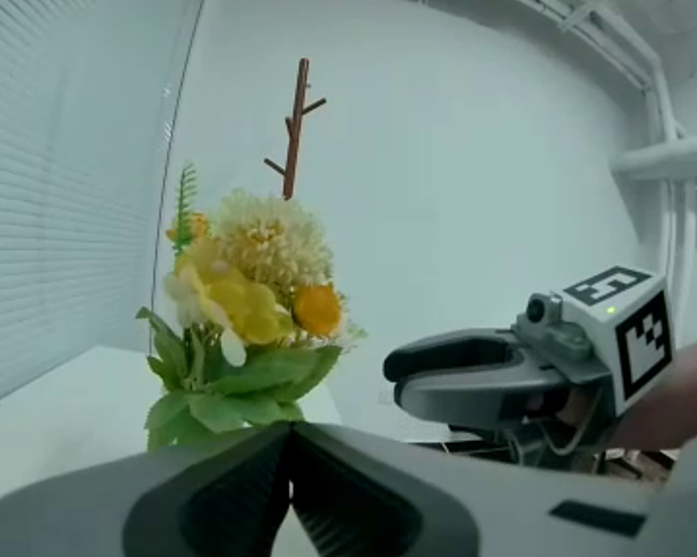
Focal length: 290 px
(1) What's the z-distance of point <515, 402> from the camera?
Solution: 6.4 in
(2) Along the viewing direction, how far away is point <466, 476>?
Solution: 2.8 in
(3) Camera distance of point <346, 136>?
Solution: 49.0 in
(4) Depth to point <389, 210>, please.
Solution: 51.9 in
